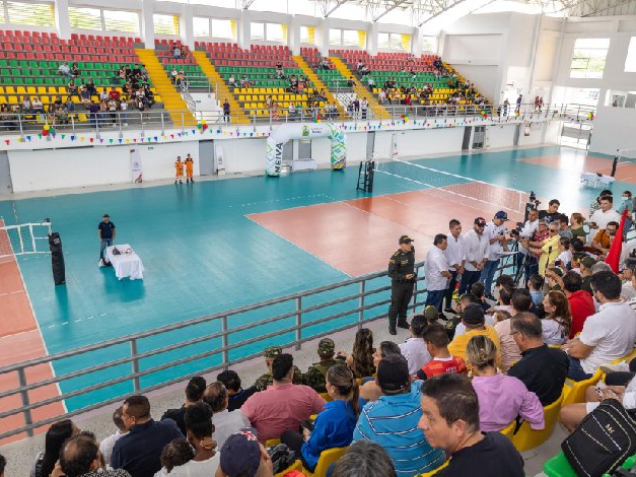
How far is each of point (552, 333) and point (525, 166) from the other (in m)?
25.7

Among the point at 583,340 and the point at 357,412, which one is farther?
the point at 583,340

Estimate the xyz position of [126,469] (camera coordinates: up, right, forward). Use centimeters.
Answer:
(-180, -149, 395)

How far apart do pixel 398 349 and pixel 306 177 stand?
20857 millimetres

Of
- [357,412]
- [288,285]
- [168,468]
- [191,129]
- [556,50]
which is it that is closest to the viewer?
[168,468]

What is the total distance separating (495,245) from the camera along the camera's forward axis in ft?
32.9

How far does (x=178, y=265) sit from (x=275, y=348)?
29.9 ft

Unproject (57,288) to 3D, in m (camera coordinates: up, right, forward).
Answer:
(-1.20, -6.22, 12.12)

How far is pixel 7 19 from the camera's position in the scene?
24.4 metres

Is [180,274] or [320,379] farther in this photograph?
[180,274]

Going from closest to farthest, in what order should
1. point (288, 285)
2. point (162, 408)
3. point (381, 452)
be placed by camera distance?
point (381, 452), point (162, 408), point (288, 285)

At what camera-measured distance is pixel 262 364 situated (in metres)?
7.68

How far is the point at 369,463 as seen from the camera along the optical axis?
2309 mm

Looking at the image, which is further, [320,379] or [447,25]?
[447,25]

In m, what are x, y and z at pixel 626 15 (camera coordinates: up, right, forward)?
(14.70, 20.36, 33.16)

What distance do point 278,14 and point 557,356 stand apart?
31.1m

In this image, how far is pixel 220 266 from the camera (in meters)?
13.7

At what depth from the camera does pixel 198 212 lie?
60.9 ft

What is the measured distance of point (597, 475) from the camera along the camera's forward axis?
3.47 meters

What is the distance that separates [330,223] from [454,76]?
25.2 m

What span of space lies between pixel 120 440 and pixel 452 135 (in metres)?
32.6

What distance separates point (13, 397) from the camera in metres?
8.29

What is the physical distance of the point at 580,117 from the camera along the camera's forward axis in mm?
36732
